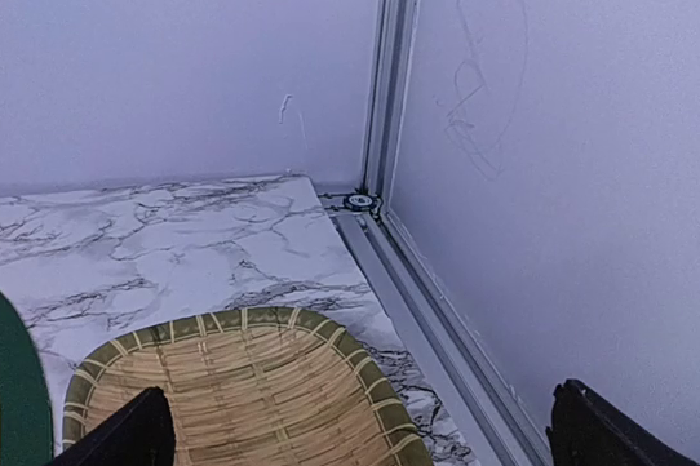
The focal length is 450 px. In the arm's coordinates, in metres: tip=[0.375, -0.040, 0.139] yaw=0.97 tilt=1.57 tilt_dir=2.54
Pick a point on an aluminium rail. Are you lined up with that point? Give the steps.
Aluminium rail: at (442, 325)
Going straight down, the gripper lands: below the picture
Gap right in the picture ≈ 0.079 m
Gap up in the picture ≈ 0.205 m
Picture right, in the arm's axes = (cos(yaw), sin(yaw)) = (cos(0.97), sin(0.97)) = (0.565, 0.825)
Picture up, in the arm's axes = (-sin(yaw), cos(yaw)) = (-0.825, 0.565)
Move = gap right × picture right + gap up × picture up = 0.079 × (0.565, 0.825) + 0.205 × (-0.825, 0.565) = (-0.124, 0.181) m
Goal = tip + move = (0.375, -0.040) + (-0.124, 0.181) = (0.251, 0.141) m
Length of the move = √((-0.124)² + 0.181²) = 0.219 m
Lined up (within 0.02 m)? 0.219 ≥ 0.02, so no
